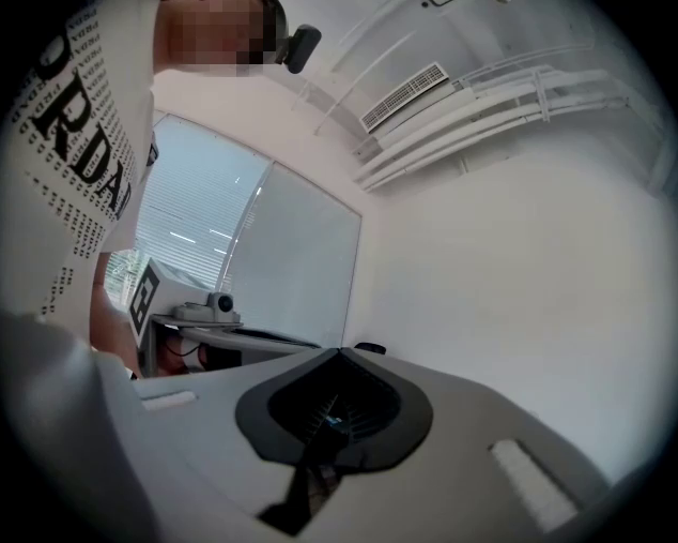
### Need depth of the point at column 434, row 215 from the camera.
Close to 144.0 centimetres.

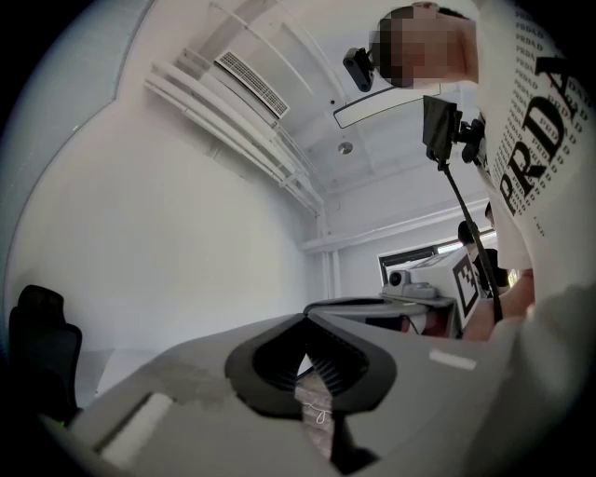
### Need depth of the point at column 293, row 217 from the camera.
Close to 254.9 centimetres.

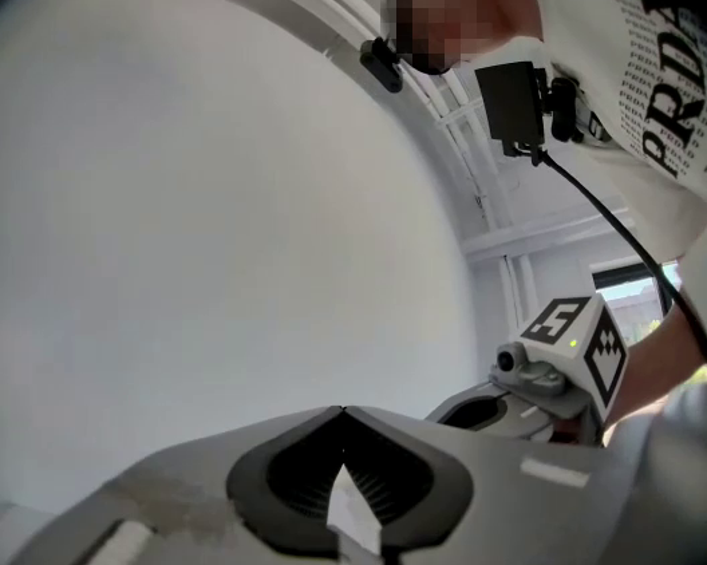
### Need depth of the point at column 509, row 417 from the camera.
Close to 11.3 centimetres.

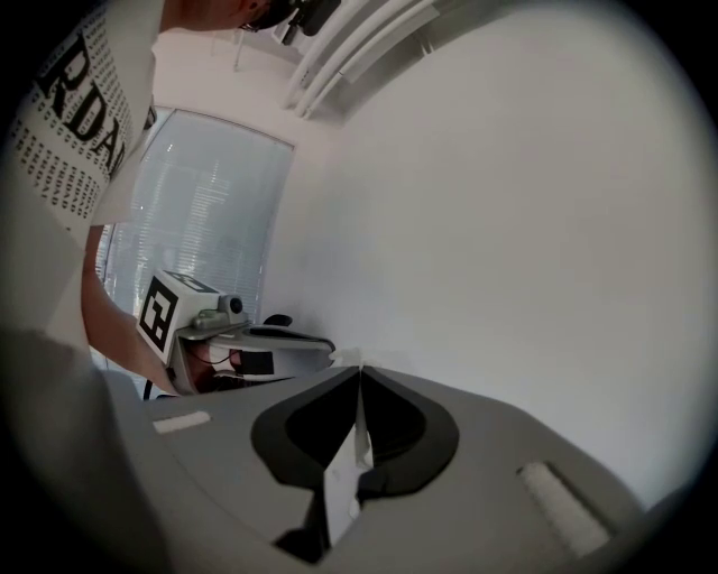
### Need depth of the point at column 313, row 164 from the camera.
Close to 131.6 centimetres.

